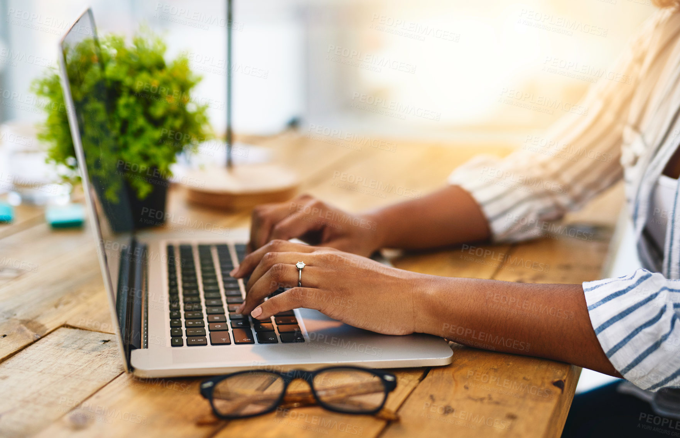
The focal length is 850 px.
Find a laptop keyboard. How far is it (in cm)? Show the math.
Location: (217, 301)
Edge pixels: (168, 264), (297, 342)
Size in pixels = √((297 − 168)² + (342 − 264)²) = 151 px
Physical size ≈ 12.7 cm
Distance = focal length × physical size ÷ size in pixels = 850 × 12.7 ÷ 151 = 71.5 cm
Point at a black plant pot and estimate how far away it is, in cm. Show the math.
Location: (134, 205)
Edge pixels: (102, 209), (166, 199)
Size in pixels = √((166 − 102)² + (209 − 199)²) = 65 px
Physical size ≈ 7.0 cm
Distance = focal length × physical size ÷ size in pixels = 850 × 7.0 ÷ 65 = 91.5 cm
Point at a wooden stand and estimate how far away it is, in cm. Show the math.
Location: (240, 186)
Edge pixels: (187, 189), (298, 183)
Size in pixels = √((298 − 187)² + (189 − 183)²) = 111 px
Physical size ≈ 13.3 cm
Distance = focal length × physical size ÷ size in pixels = 850 × 13.3 ÷ 111 = 101.8 cm
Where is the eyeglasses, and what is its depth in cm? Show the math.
Location: (320, 381)
Edge pixels: (200, 394), (395, 387)
Size in pixels = √((395 − 200)² + (394 − 387)²) = 195 px
Physical size ≈ 14.1 cm
Distance = focal length × physical size ÷ size in pixels = 850 × 14.1 ÷ 195 = 61.5 cm
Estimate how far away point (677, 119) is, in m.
0.822
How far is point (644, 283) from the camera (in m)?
0.672
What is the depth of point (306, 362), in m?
0.649
